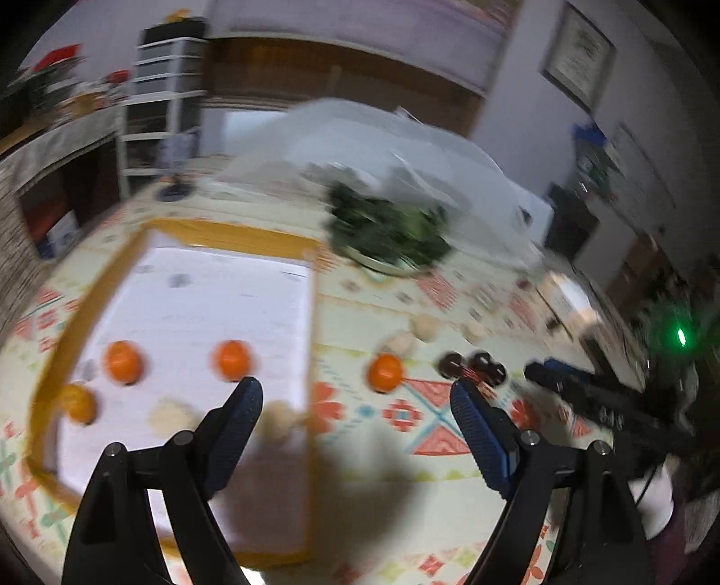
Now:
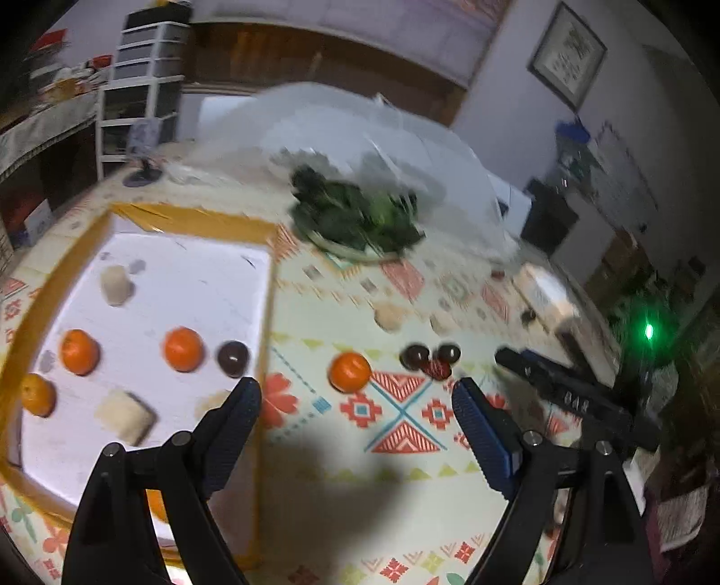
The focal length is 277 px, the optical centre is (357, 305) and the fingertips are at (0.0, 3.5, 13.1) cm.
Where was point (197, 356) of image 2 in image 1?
[248, 366]
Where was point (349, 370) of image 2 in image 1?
[387, 376]
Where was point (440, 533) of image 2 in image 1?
[475, 530]
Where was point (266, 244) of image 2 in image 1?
[304, 258]
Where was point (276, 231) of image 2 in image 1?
[313, 246]
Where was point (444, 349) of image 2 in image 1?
[477, 358]
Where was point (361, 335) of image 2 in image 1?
[399, 345]
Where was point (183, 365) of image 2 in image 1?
[234, 374]
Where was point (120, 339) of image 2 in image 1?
[168, 350]
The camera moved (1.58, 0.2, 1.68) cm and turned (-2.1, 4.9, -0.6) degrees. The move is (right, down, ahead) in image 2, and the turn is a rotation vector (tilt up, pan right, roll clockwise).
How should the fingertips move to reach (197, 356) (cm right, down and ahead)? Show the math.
Match in image 1: (248, 366)
Lens distortion: too large to triangulate
Depth by eye ~ 18.3 cm
Right of the camera ~ -12.1 cm
Down from the camera ~ 3.9 cm
Offset = (right, down, depth) - fingertips = (-12.1, 3.9, 18.3) - (0.0, 3.5, 13.1) = (-12.1, 0.4, 5.2) cm
Between the fingers? no
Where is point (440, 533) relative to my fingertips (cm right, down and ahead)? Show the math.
Match in image 1: (475, 530)
Lens distortion: too large to triangulate
Depth by eye ~ 16.0 cm
Right of the camera ~ 6.8 cm
Down from the camera ~ 18.6 cm
Offset = (right, down, depth) - fingertips = (6.8, 18.6, 16.0) - (0.0, 3.5, 13.1) = (6.8, 15.1, 2.9) cm
Between the fingers? no
